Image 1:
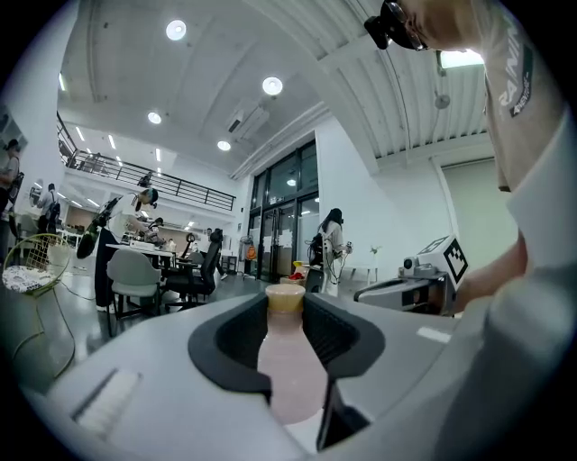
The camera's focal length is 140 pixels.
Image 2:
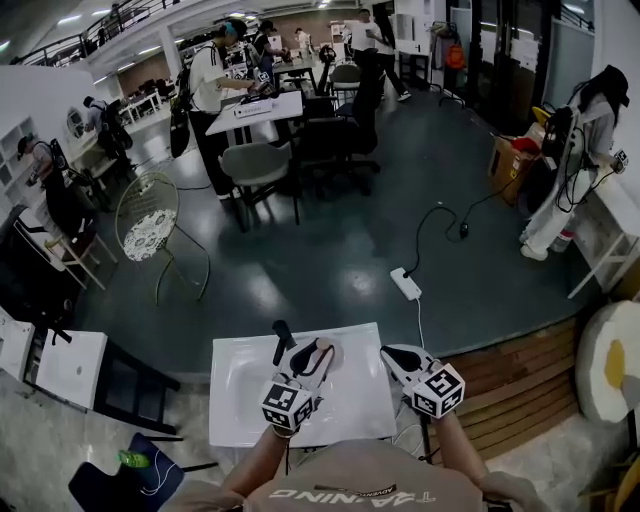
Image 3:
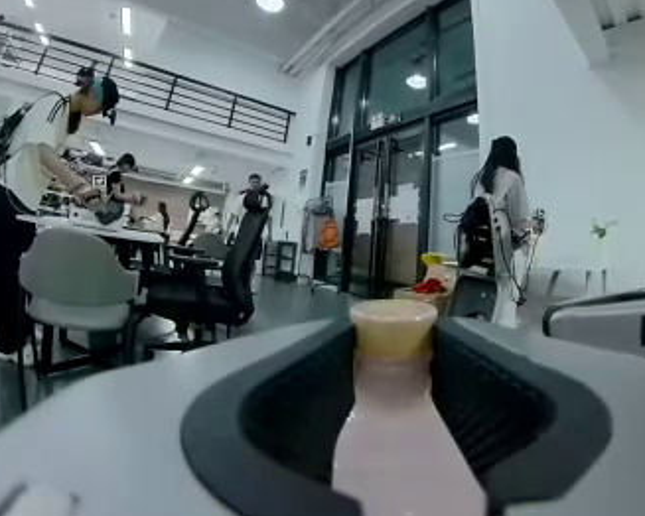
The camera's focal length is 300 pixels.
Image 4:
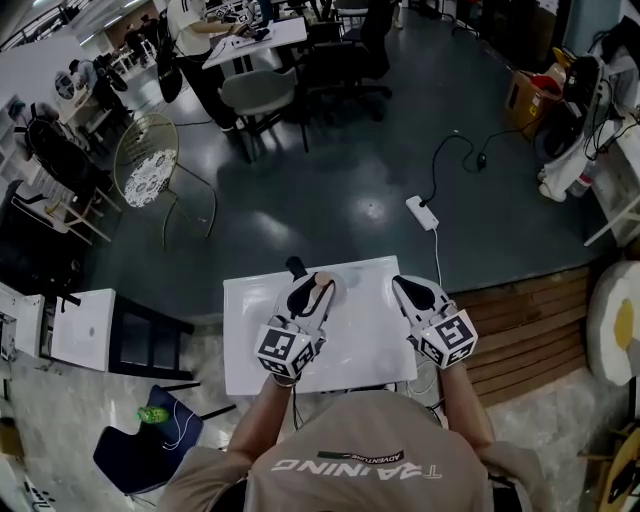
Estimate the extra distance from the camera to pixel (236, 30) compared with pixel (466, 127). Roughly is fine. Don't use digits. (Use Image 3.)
Two hundred eighteen centimetres.

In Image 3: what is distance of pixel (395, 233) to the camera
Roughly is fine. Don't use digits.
Four hundred one centimetres.

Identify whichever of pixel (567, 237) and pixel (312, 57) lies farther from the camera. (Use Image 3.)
Pixel (312, 57).

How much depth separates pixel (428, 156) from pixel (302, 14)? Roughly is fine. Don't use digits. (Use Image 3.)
One hundred twenty-eight centimetres.

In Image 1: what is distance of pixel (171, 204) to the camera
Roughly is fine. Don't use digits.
Four hundred twenty-four centimetres.

